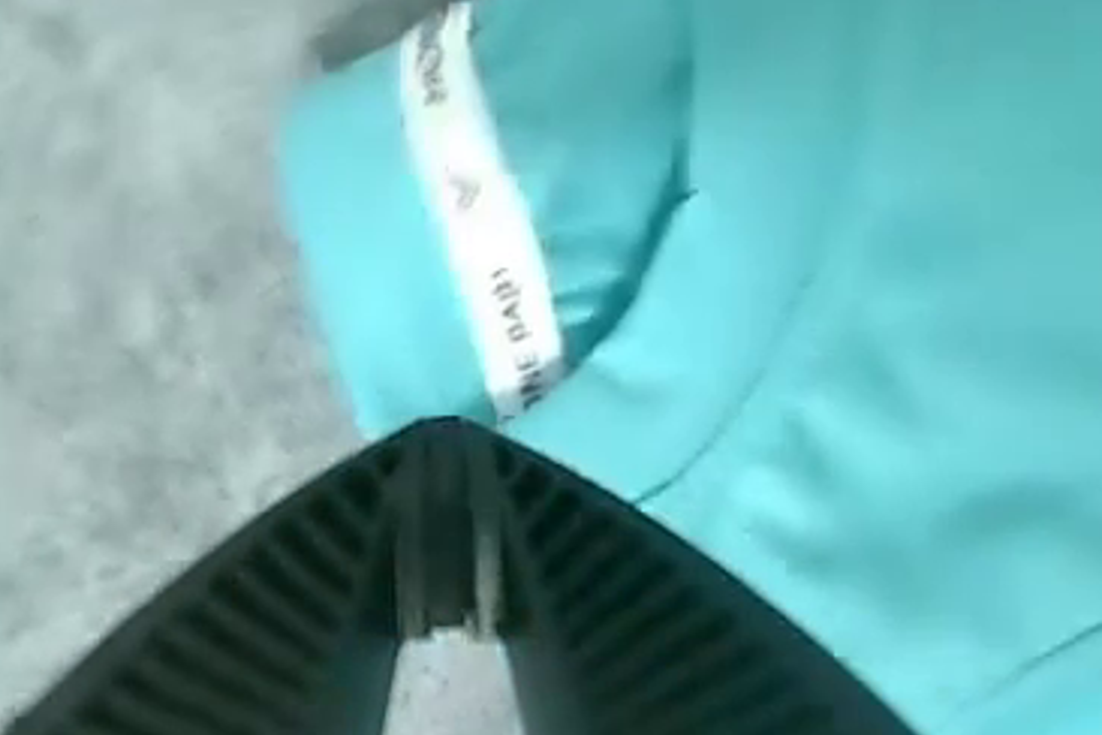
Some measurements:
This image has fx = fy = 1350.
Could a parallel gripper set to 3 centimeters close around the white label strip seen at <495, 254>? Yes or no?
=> Yes.
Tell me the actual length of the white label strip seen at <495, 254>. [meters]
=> 0.052 meters.
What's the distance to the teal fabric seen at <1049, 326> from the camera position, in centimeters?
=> 18.0 centimeters.
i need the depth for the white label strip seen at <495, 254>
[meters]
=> 0.176 meters.
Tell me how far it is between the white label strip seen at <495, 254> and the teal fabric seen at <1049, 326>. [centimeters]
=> 7.4 centimeters.
